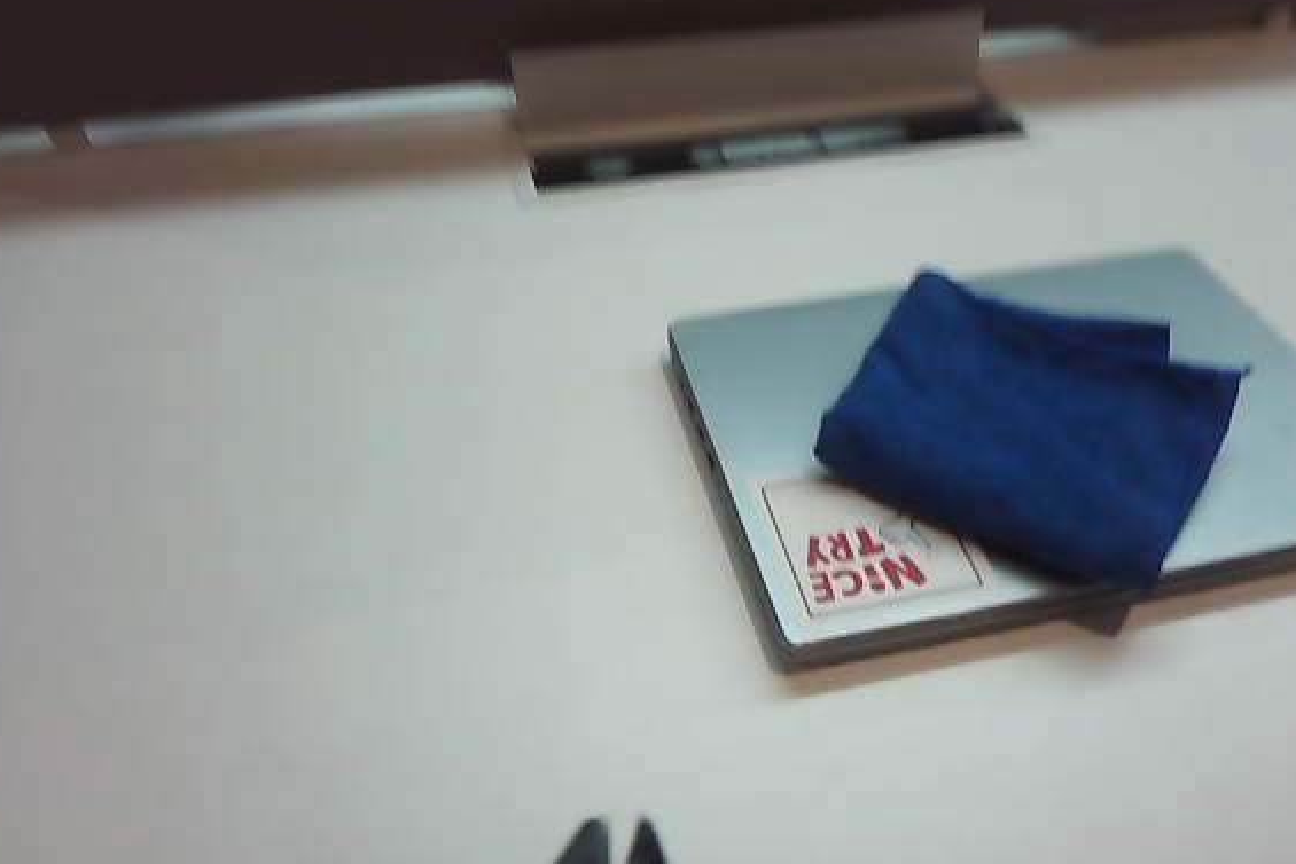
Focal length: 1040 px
Query: If the gripper is at the image centre, which way, left or right, must it move in the image to reach the rag?
A: left
B: right
Result: B: right
Query: If a crop mistakenly cut the rag out of the photo, which half was removed, left or right?
A: right
B: left
Result: A: right
